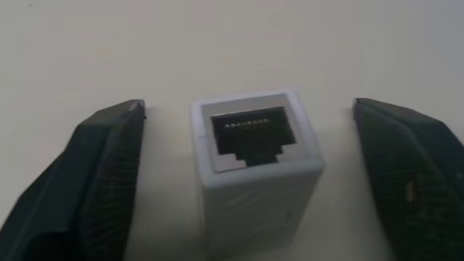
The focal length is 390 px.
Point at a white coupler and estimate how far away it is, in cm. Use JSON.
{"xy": [255, 169], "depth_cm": 6.9}
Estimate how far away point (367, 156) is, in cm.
9.2
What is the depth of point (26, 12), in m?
0.131
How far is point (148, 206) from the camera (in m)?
0.086
